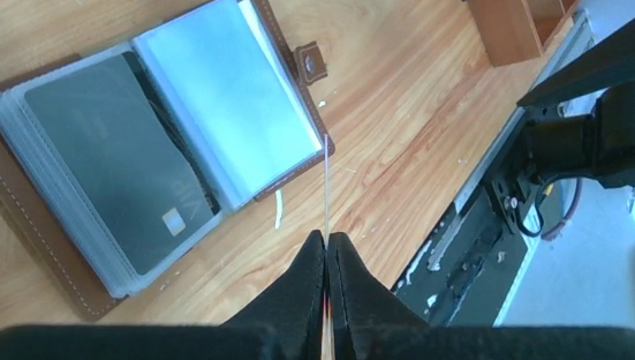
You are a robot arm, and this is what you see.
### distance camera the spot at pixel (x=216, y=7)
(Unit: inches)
9.8 in

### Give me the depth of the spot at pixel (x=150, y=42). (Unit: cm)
23.2 cm

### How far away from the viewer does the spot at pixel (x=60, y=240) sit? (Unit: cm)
20.5 cm

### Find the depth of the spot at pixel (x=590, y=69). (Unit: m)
0.196 m

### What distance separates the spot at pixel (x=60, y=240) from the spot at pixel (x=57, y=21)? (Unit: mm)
94 mm

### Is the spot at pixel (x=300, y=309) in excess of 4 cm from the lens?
Yes

